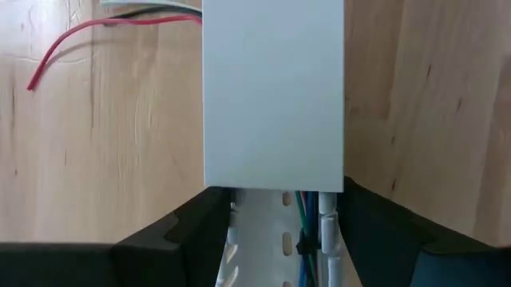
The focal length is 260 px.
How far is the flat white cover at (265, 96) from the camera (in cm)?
8.9
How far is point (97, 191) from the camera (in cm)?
16.2
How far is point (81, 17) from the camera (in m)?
0.157
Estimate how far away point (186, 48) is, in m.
0.144
